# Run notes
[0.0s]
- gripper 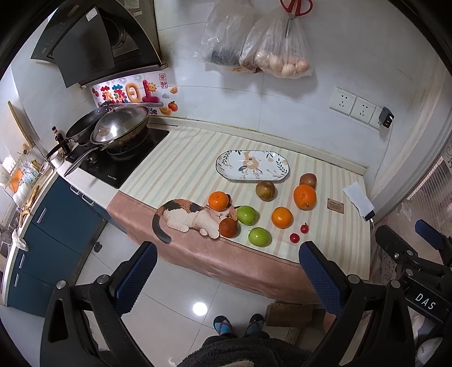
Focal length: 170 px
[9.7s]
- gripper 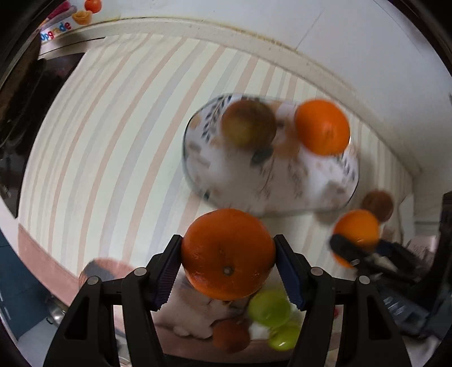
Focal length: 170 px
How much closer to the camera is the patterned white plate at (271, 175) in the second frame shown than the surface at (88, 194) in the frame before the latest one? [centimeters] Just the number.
37.6
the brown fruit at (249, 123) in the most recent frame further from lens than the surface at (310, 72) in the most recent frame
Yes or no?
no
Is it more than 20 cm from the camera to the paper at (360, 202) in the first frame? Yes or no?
yes
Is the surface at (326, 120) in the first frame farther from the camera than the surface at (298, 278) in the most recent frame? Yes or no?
yes
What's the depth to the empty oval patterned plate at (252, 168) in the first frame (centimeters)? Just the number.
65.1
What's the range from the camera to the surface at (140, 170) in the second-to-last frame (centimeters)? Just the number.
67.0
